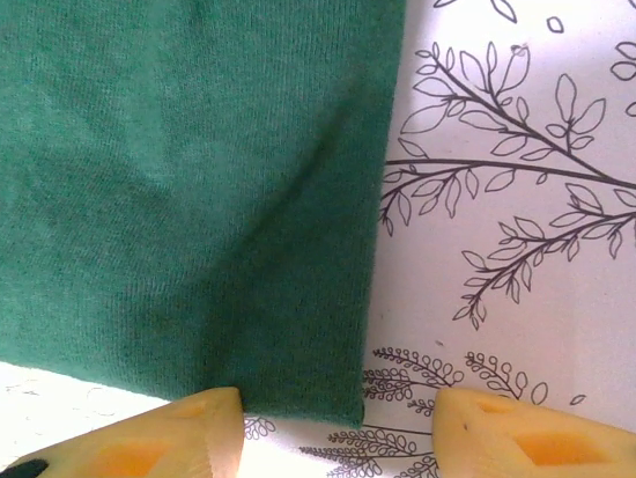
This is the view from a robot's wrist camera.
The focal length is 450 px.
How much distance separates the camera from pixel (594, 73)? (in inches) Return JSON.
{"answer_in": 2.9}
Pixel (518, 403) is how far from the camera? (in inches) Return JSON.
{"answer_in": 3.1}
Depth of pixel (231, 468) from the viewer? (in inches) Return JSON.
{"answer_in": 3.3}
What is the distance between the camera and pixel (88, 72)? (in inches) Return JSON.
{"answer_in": 3.8}
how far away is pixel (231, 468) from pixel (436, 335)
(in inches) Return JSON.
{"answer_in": 1.8}
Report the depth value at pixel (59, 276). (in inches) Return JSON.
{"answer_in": 4.0}
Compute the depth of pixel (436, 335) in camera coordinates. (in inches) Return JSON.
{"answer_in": 3.5}
